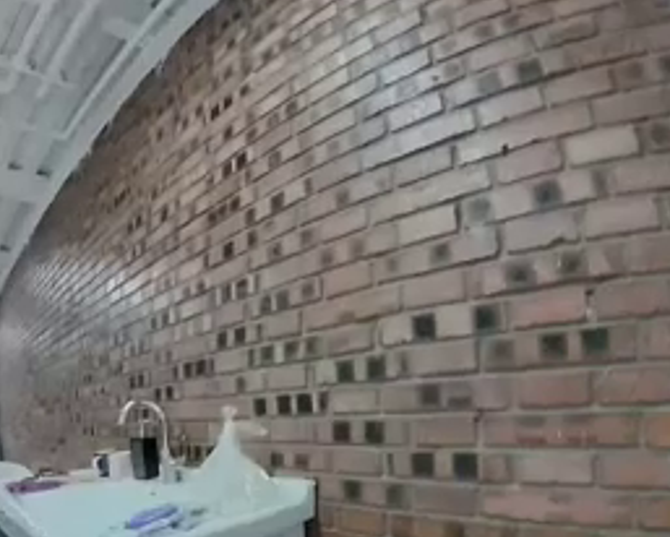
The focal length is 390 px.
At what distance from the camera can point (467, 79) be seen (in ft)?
2.433

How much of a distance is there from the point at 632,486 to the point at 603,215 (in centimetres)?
39.3

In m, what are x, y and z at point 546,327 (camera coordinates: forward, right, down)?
(0.563, 0.319, 0.073)

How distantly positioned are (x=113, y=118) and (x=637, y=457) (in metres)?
2.321

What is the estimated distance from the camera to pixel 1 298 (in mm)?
3540

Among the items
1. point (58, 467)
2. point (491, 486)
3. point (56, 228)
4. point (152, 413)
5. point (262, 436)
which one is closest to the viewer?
point (491, 486)

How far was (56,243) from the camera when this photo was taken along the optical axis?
7.130ft

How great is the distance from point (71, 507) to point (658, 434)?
1173 millimetres

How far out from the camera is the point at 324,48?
3.267 feet

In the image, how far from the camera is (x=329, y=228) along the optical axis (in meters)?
0.858

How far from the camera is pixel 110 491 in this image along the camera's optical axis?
2.855 ft

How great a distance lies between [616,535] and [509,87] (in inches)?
29.11

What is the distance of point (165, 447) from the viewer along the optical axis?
0.974 meters

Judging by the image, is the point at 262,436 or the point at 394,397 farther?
the point at 262,436

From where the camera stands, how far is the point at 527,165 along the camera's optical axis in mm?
640

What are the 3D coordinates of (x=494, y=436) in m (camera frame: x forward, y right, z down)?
(0.561, 0.258, 0.251)

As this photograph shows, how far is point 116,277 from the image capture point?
1490mm

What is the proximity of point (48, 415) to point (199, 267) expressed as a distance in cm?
179.6

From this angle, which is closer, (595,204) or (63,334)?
(595,204)

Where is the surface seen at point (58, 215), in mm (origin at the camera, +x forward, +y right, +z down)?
(2230, -1691, -434)

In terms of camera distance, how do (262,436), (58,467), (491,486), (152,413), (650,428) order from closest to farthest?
(650,428) < (491,486) < (262,436) < (152,413) < (58,467)

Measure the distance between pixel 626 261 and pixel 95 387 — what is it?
6.015ft

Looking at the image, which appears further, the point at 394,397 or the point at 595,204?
the point at 394,397
